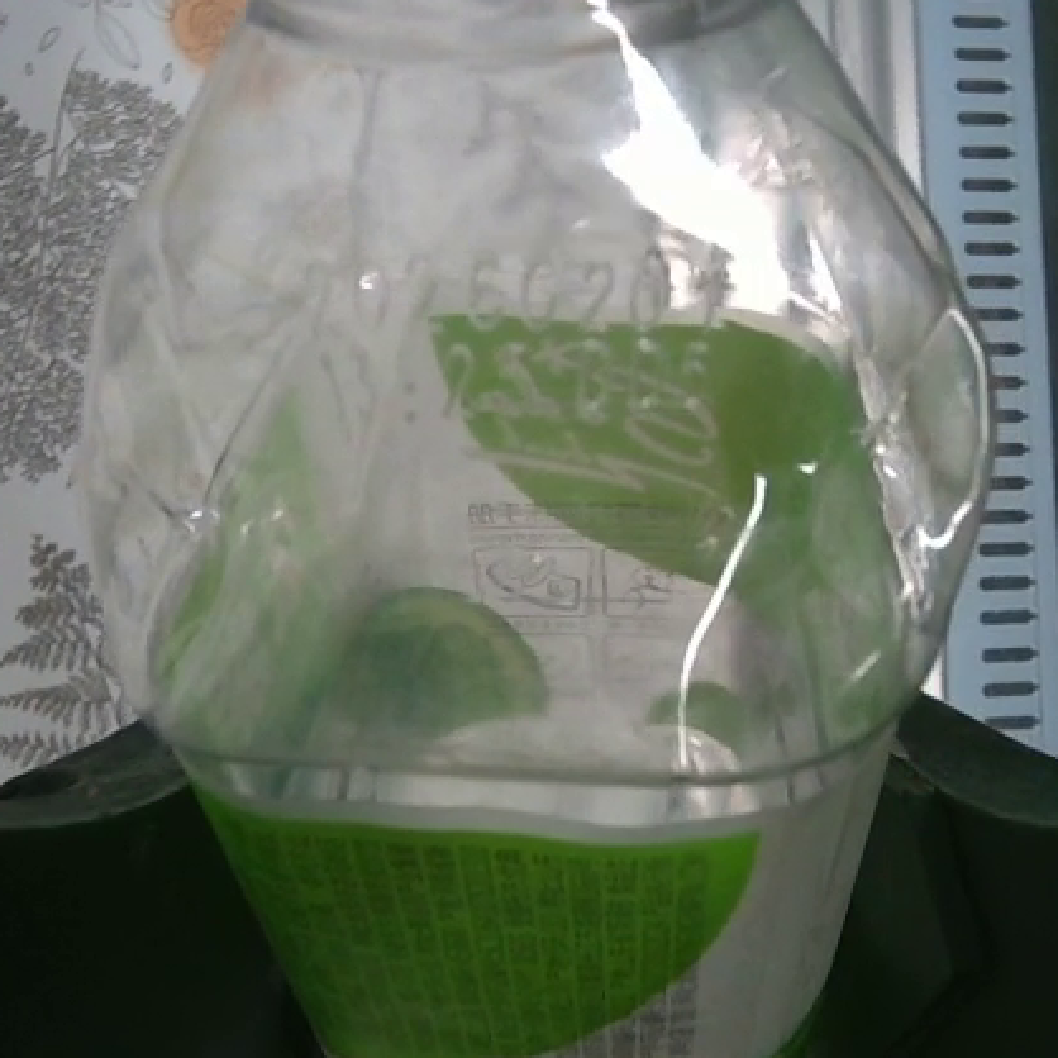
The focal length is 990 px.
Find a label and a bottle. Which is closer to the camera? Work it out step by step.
Label: at (472, 942), depth ≈ 7.3 cm
Bottle: at (504, 170), depth ≈ 32.9 cm
Comparison: 7.3 < 32.9
Answer: label
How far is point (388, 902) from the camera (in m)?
0.073
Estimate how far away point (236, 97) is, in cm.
31.3
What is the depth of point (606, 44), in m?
0.336
